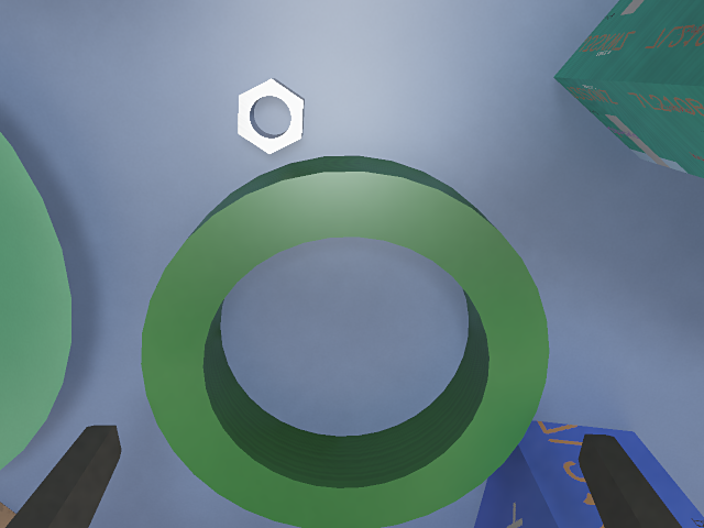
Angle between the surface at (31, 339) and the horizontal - 30 degrees
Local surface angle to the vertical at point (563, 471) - 0 degrees
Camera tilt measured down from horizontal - 70 degrees
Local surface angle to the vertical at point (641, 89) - 0 degrees
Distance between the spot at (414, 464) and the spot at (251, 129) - 10 centimetres
